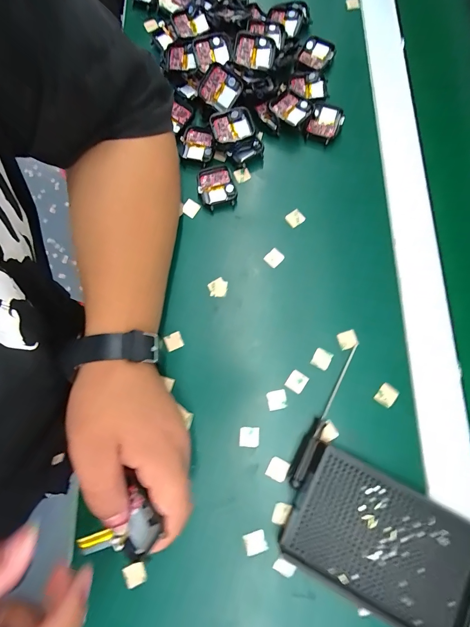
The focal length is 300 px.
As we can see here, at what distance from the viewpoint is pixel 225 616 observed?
0.767 feet

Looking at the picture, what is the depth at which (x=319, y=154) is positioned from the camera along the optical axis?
33.3 centimetres

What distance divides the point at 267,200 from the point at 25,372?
0.999 ft

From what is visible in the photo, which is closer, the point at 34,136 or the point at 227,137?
the point at 34,136

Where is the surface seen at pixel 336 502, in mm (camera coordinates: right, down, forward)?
(81, 151, 241)

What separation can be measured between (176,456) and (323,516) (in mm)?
132

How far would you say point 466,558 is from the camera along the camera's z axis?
0.739 ft

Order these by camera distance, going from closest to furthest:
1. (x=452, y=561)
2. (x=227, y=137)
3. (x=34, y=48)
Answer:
(x=34, y=48) < (x=452, y=561) < (x=227, y=137)

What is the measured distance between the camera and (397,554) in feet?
0.76

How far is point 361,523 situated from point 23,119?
374 millimetres

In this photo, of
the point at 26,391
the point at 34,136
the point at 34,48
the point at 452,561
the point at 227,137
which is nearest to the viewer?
the point at 34,48

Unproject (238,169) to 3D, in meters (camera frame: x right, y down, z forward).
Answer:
(0.004, -0.154, 0.323)

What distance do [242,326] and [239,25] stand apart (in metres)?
0.35

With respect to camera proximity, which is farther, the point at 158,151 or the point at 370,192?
the point at 370,192

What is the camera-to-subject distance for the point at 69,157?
226 mm

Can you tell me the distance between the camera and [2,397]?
0.26 m

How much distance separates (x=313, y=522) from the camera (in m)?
0.24

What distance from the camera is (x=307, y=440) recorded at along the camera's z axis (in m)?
0.25

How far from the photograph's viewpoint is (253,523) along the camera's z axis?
0.25 meters

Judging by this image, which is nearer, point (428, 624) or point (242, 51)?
point (428, 624)

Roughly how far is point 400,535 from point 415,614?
0.05 meters

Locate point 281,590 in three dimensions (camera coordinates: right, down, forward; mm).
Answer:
(37, 220, 239)

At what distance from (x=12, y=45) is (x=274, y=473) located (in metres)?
0.34
